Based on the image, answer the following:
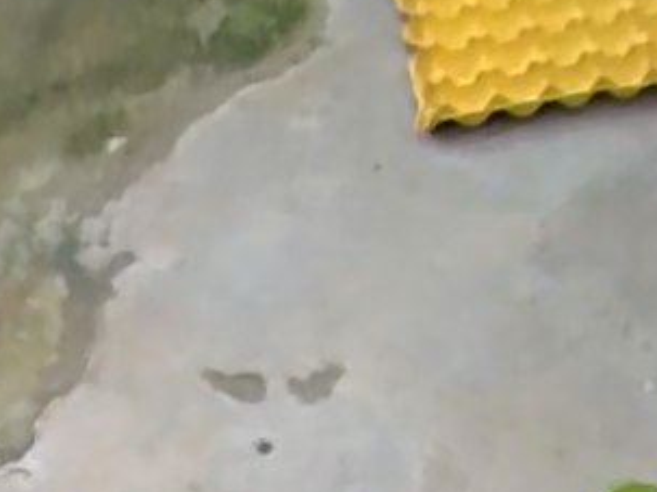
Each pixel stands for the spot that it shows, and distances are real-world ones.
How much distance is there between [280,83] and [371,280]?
30.1cm

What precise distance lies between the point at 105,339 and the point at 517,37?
51.2 centimetres

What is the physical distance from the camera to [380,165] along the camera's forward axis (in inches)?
51.63

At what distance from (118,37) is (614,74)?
1.822 feet

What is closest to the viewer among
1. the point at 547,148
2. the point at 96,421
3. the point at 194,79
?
the point at 96,421

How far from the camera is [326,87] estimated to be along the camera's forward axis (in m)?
1.407

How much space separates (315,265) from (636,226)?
295 mm

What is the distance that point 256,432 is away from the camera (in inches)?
44.77

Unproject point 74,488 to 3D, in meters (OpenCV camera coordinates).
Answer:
(-0.205, 0.197, 1.120)

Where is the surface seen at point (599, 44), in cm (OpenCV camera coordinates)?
(27.8, -20.7, 135.9)

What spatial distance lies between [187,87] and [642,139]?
0.489 meters

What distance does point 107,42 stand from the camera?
1524 millimetres

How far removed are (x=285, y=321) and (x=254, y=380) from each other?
0.062 m

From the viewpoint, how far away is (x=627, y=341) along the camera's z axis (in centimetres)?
115.4

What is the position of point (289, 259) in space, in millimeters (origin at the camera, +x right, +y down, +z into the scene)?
(-36, 12, 1247)

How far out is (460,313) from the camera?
120.0cm

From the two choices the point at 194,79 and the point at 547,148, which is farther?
the point at 194,79

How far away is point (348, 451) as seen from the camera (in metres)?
1.121

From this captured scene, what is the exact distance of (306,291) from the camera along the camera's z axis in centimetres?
122.0

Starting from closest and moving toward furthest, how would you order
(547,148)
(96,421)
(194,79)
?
(96,421) → (547,148) → (194,79)

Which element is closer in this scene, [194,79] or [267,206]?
[267,206]

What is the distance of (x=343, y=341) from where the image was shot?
118.9 centimetres

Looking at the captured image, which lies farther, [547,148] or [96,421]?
[547,148]
